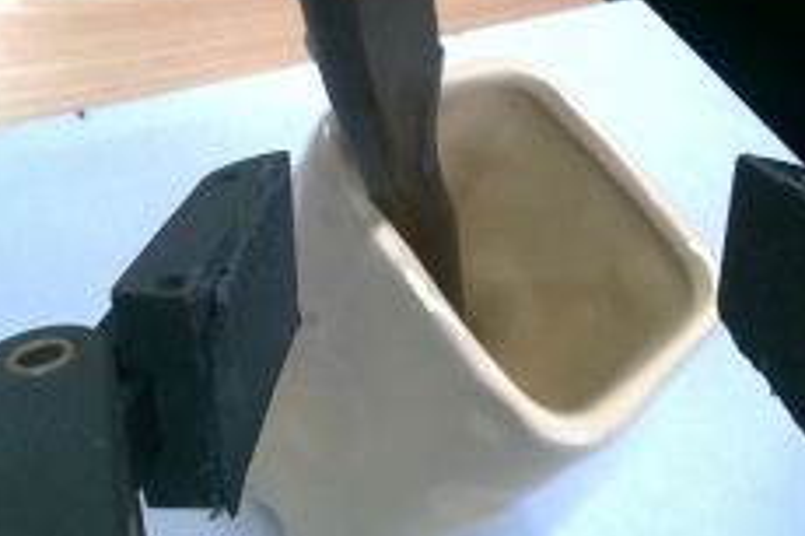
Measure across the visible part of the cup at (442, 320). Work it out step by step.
Physical span ≈ 7.5 cm
Endpoints: (312, 136), (551, 473)
Span in the image = √((551 - 312)² + (473 - 136)²) = 413 px
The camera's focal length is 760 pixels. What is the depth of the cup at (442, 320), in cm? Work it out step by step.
Depth = focal length × physical span / span in the image = 760 × 7.5 / 413 = 13.8 cm
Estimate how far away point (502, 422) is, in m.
0.130
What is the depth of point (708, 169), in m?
0.432
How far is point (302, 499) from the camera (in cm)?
18.4
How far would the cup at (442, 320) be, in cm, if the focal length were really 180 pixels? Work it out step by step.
Depth = focal length × physical span / span in the image = 180 × 7.5 / 413 = 3.3 cm
